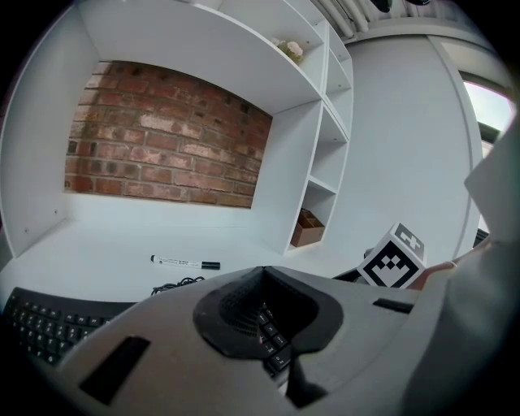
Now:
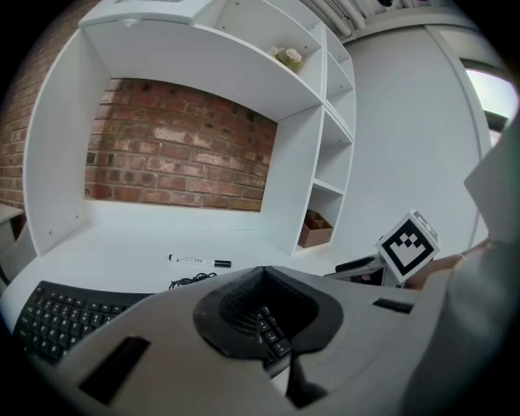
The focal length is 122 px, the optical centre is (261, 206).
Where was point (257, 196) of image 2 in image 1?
[247, 192]
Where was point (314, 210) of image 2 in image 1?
[306, 208]
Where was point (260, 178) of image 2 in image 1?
[251, 173]
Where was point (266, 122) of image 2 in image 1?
[261, 115]
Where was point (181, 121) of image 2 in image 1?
[170, 109]
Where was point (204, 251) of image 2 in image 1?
[190, 251]
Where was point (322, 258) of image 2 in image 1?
[313, 258]
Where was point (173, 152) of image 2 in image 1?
[159, 141]
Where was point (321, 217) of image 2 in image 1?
[313, 215]
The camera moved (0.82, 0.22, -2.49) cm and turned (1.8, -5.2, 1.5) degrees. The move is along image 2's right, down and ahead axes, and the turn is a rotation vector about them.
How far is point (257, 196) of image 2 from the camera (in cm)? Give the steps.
Same point in image 1: (247, 192)
Lens distortion: small
With the camera's turn undone = (247, 192) rotated by (-1.8, 5.2, -1.5) degrees = (258, 196)
Shift in x = 258 - 257 = 1 px, too small to triangulate
Estimated depth ~ 62.0 cm
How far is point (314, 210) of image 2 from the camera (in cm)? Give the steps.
Same point in image 1: (306, 208)
Lens distortion: small
With the camera's turn undone = (306, 208) rotated by (-1.8, 5.2, -1.5) degrees = (319, 211)
Shift in x = 319 - 314 = 5 px, too small to triangulate
Estimated depth ~ 61.1 cm
